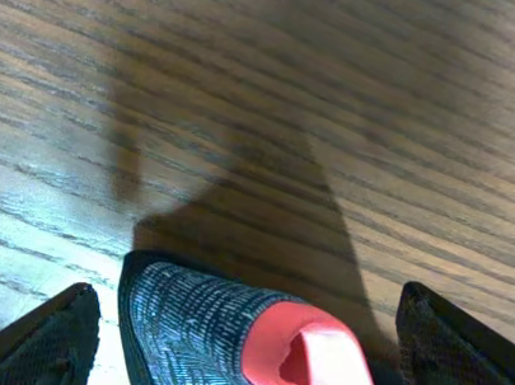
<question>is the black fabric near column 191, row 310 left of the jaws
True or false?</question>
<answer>true</answer>
